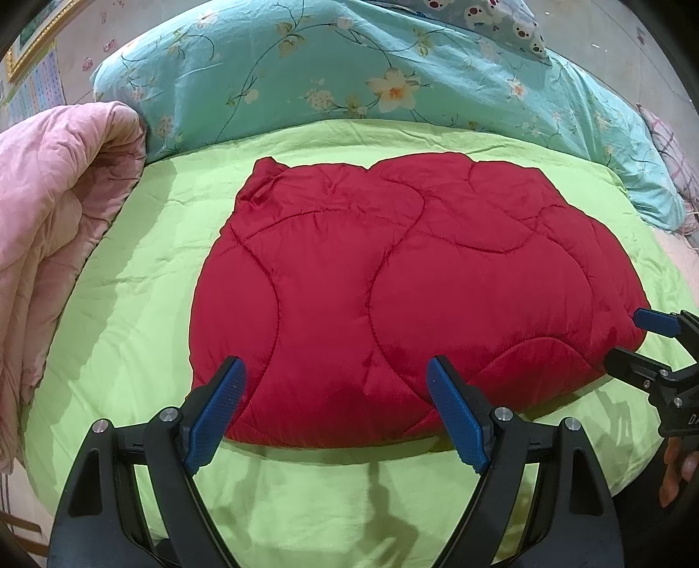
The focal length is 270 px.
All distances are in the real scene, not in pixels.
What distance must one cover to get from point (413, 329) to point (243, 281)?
0.127m

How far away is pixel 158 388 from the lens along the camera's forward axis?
0.706 ft

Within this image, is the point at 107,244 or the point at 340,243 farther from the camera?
the point at 107,244

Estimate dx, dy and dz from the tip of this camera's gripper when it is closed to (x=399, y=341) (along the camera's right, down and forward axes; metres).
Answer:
(0.039, -0.001, 0.028)

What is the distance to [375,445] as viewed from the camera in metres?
0.184

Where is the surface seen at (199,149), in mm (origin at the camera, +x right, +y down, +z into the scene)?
(-300, -299, 484)

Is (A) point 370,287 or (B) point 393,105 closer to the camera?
(A) point 370,287

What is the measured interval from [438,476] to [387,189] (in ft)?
0.882

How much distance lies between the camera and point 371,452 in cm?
18.3

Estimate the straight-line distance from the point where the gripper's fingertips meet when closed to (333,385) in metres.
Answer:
0.032

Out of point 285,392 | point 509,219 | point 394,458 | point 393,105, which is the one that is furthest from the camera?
point 393,105

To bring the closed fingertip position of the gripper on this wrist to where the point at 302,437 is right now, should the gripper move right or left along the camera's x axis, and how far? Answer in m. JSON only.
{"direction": "left", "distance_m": 0.022}

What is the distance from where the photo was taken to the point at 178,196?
419mm

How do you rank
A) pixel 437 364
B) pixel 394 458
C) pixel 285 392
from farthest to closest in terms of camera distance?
pixel 394 458, pixel 285 392, pixel 437 364

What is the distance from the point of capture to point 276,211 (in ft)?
0.798

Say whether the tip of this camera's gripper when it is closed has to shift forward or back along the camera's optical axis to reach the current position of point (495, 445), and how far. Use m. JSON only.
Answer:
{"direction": "back", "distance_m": 0.075}

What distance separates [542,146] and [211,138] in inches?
32.49

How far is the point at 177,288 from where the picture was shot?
298mm

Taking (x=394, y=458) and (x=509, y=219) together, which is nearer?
(x=394, y=458)

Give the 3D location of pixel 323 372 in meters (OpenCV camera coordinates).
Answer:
(-0.008, 0.052, 0.155)

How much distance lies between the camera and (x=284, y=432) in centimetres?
15.7

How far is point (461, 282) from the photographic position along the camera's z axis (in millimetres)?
171

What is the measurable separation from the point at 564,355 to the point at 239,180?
50.6 cm

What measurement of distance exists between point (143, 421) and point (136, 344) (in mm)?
97

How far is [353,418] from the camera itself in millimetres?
152

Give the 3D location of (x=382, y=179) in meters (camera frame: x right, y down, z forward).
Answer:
(0.053, -0.122, 0.291)

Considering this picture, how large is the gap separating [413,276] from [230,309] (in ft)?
0.431
